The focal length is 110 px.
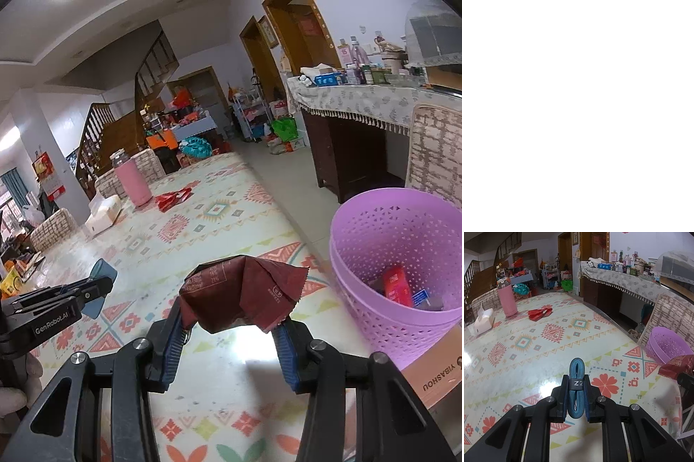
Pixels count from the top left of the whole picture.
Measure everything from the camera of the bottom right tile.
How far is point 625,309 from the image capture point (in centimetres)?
166.9

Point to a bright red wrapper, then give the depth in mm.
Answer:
[539, 313], 382 mm

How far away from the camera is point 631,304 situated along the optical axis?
1509 millimetres

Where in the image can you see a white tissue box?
[484, 321]

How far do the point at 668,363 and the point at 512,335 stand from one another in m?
0.408

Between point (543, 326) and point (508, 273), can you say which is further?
point (508, 273)

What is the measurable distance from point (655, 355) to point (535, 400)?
310mm

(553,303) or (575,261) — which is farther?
(575,261)

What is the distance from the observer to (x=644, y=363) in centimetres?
22.9

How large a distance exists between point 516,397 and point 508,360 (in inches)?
4.22

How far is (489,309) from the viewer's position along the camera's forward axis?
1.265ft

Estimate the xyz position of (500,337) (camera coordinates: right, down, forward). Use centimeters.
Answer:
(-27.4, -3.4, 30.5)

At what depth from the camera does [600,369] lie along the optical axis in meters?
0.221

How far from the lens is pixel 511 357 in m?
0.244

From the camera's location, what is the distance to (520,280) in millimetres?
2069

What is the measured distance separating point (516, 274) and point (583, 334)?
3.036 m

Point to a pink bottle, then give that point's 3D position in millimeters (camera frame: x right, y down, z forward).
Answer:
(506, 301), at (-312, -203, 368)

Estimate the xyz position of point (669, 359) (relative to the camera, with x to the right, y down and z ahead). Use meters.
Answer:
(0.230, 0.031, 0.205)

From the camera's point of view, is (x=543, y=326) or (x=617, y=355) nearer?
(x=617, y=355)

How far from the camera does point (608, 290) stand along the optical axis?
4.581 feet
